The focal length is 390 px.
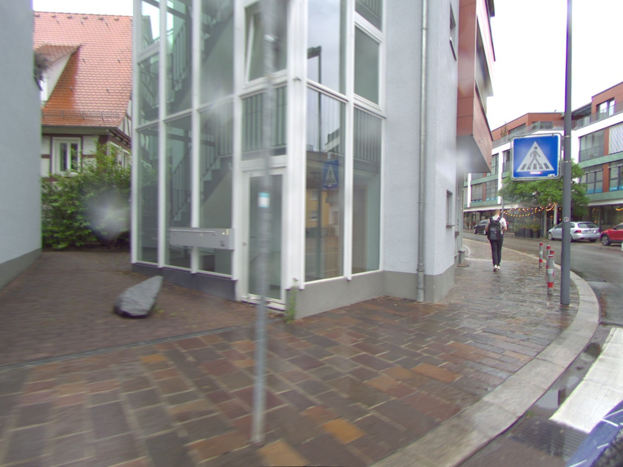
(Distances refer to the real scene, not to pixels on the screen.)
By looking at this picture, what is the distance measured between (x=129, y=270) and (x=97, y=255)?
328 cm

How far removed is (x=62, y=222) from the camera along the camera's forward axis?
12.1 m

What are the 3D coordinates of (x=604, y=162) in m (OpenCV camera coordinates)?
(24.69, -5.80, 33.06)

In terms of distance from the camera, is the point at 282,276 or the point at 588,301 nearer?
the point at 282,276

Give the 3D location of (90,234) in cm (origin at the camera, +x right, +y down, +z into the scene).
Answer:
(-744, 2, 1285)

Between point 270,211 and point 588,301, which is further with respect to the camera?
point 588,301

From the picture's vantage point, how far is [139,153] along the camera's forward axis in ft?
28.9

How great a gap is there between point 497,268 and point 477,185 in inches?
1672

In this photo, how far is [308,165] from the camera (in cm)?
635

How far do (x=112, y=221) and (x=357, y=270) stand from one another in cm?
868

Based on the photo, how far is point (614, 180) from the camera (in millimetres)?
36101

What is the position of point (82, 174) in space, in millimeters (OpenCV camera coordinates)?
(-7364, -1829, 12257)

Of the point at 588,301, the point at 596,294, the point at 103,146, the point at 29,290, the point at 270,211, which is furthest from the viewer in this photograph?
the point at 103,146

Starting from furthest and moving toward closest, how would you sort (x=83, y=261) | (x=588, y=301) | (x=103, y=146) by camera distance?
(x=103, y=146)
(x=83, y=261)
(x=588, y=301)

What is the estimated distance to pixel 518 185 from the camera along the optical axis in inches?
1297

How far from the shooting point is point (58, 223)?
40.1 ft

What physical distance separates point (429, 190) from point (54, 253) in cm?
1066

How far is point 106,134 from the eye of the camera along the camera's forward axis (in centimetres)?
1425

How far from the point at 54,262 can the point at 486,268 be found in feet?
39.6

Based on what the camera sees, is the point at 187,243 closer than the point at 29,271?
Yes

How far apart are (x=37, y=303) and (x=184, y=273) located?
2.39 meters

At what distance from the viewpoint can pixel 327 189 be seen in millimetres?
8618

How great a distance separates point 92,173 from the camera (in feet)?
40.9
